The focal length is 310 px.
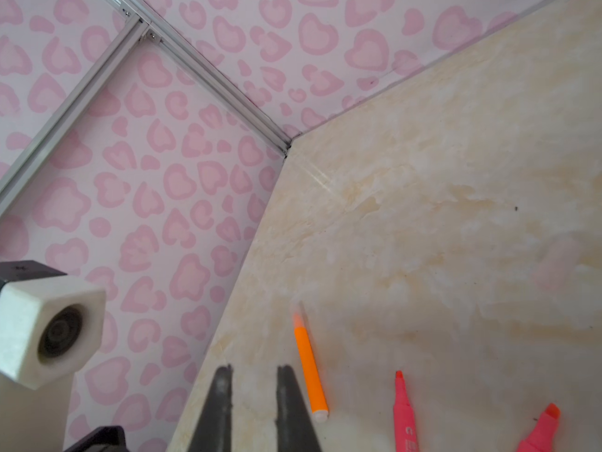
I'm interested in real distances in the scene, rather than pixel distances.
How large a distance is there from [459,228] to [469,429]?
0.513 ft

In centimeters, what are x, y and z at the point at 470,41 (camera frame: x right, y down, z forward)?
(22.8, -23.9, 46.2)

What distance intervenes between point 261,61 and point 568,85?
0.469 metres

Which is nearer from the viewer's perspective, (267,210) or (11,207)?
(11,207)

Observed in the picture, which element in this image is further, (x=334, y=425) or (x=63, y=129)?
(x=63, y=129)

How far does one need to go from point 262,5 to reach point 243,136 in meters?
0.272

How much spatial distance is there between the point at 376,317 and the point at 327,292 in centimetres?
7.9

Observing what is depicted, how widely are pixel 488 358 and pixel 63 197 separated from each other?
60.3cm

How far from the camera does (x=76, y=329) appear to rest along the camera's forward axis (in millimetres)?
112

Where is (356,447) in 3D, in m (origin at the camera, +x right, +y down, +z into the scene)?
(0.044, 0.177, 0.287)

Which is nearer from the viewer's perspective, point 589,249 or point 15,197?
point 589,249

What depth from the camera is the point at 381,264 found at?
36.5 centimetres

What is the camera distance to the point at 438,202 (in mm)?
355

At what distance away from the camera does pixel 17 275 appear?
0.104 m

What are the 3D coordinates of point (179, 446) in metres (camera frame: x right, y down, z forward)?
(-0.184, 0.308, 0.457)

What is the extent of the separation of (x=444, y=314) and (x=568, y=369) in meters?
0.081

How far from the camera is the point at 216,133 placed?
0.679 metres

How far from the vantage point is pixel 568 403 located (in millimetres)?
219

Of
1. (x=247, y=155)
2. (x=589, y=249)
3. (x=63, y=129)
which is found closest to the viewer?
(x=589, y=249)

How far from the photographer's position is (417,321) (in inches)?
12.07

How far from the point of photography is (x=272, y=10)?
0.514 m

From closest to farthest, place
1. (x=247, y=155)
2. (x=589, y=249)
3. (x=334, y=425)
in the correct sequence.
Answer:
(x=589, y=249) < (x=334, y=425) < (x=247, y=155)

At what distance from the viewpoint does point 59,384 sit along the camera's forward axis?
0.389ft
